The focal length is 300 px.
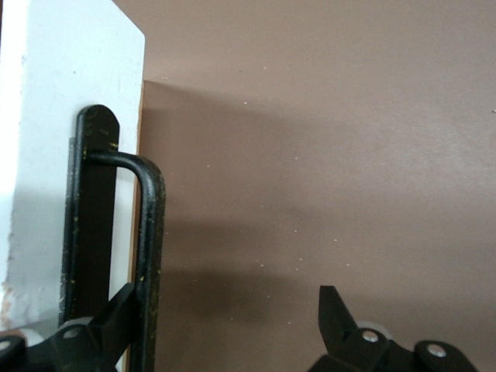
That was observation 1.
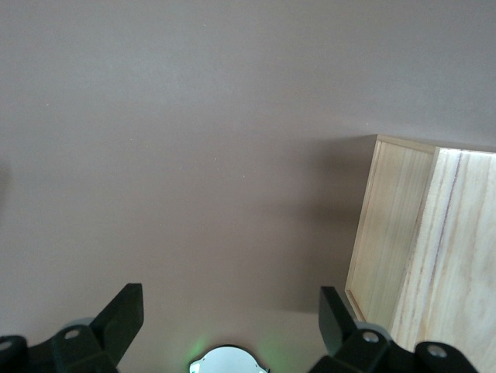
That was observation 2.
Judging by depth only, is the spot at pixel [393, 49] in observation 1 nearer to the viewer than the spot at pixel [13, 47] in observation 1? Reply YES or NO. NO
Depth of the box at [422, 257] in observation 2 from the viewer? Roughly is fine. Approximately 415 mm.
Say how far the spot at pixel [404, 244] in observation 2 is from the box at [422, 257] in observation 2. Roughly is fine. Best guess: 30 mm.
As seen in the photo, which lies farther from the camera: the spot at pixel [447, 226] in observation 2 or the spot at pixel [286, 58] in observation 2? The spot at pixel [286, 58] in observation 2 is more distant.
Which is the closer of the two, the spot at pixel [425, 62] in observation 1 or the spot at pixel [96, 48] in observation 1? The nearer one is the spot at pixel [96, 48] in observation 1.
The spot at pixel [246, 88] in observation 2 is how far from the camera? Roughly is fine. 571 mm.
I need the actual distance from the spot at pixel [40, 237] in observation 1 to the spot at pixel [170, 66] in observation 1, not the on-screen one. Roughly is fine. Straight line: 222 mm.
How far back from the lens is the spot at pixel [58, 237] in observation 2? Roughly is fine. 656 mm from the camera.
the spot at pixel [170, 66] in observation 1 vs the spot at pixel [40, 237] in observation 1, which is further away The spot at pixel [170, 66] in observation 1 is the more distant one.
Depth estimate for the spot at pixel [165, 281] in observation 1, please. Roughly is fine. Around 294 mm.
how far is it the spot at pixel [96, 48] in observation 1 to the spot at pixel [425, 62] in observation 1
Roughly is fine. approx 260 mm
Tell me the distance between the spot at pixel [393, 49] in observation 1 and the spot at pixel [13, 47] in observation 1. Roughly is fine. Around 275 mm.
